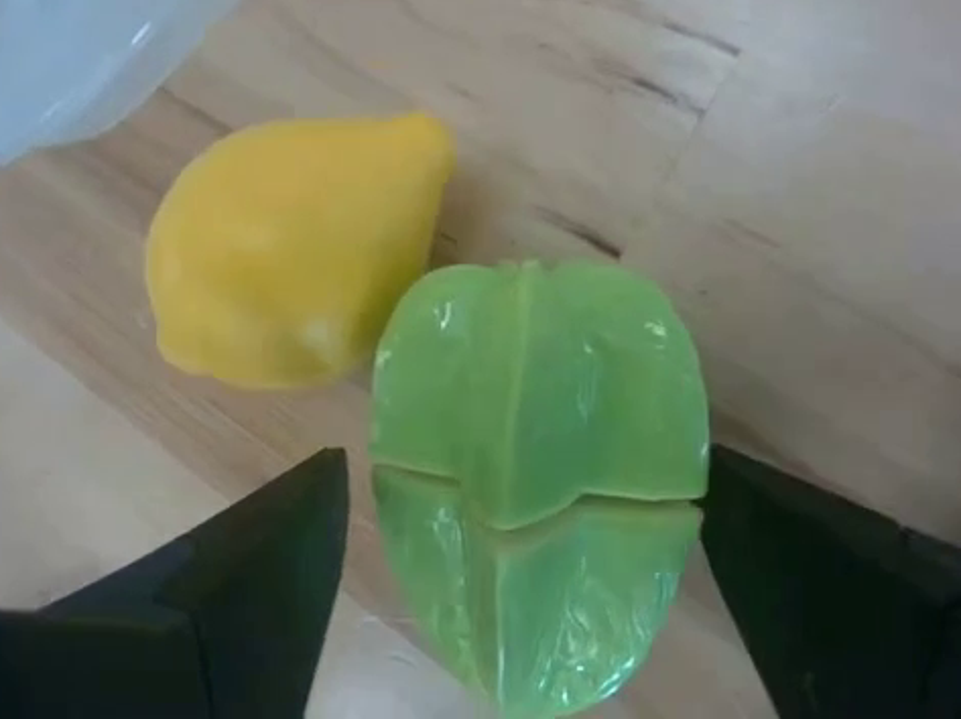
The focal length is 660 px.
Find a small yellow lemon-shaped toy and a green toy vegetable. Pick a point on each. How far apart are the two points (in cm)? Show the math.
Small yellow lemon-shaped toy: pixel (291, 228), depth ≈ 9.7 cm
Green toy vegetable: pixel (541, 431), depth ≈ 8.5 cm
Gap in the image plane ≈ 4.6 cm
Depth gap = 9.7 − 8.5 = 1.2 cm
Distance = √(gap in the image plane² + depth gap²) = √(4.6² + 1.2²) = 4.8 cm
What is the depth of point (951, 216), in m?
0.10
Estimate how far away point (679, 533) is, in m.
0.09
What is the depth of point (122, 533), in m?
0.17
